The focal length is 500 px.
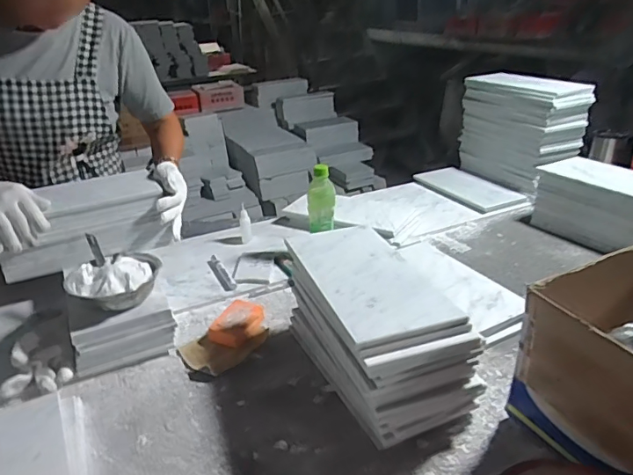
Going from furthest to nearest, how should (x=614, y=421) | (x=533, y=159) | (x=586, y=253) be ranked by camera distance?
(x=533, y=159) → (x=586, y=253) → (x=614, y=421)

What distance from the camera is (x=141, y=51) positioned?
3.712 ft

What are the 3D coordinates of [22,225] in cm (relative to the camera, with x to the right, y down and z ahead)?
(-51.2, -2.1, 87.3)

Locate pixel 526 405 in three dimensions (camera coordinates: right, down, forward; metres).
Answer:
(0.271, 0.218, 0.648)

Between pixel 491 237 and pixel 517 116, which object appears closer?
pixel 491 237

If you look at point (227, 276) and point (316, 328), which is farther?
point (227, 276)

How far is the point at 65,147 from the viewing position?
3.523 feet

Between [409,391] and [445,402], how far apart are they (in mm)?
66

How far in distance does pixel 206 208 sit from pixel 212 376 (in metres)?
1.485

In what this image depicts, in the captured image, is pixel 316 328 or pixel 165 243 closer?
pixel 316 328

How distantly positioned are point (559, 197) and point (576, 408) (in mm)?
743

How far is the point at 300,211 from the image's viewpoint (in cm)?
132.6

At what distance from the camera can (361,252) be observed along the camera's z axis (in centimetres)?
79.3

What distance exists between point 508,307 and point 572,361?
0.336 metres

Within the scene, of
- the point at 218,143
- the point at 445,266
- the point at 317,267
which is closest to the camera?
the point at 317,267

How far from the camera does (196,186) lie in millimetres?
2216

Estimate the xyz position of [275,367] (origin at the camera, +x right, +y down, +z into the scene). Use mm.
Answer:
(-70, 221, 855)

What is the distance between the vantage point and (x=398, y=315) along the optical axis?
2.034ft

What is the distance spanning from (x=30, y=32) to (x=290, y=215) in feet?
2.281

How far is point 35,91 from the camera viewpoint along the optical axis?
1.018 metres

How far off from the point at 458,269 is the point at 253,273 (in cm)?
42.0

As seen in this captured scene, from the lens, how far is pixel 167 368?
32.93 inches

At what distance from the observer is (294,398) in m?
0.784
